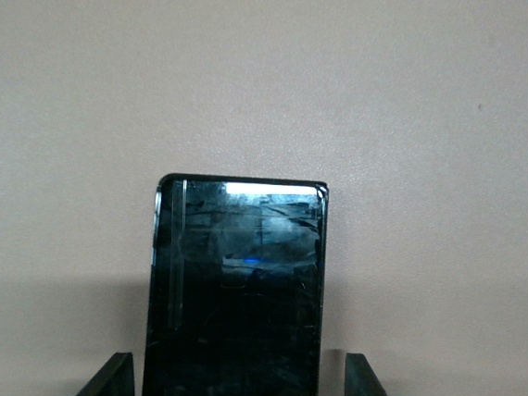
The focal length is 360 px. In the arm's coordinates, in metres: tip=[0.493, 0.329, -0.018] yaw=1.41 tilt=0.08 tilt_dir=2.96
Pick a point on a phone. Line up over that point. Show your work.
Phone: at (236, 278)
Where the gripper would land: (239, 361)
Error right in the picture: about 0.001 m
Error up in the picture: about 0.043 m
Picture right, in the arm's axes = (cos(yaw), sin(yaw)) = (cos(1.41), sin(1.41)) = (0.160, 0.987)
Picture up, in the arm's axes = (-sin(yaw), cos(yaw)) = (-0.987, 0.160)
Move = error right * picture right + error up * picture up = 0.001 * (0.160, 0.987) + 0.043 * (-0.987, 0.160) = (-0.042, 0.008) m
Goal = tip + move = (0.493, 0.329) + (-0.042, 0.008) = (0.451, 0.337) m
Length of the move = sqrt((-0.042)^2 + 0.008^2) = 0.043 m
Lined up already (within 0.02 m)? 0.043 >= 0.02, so no
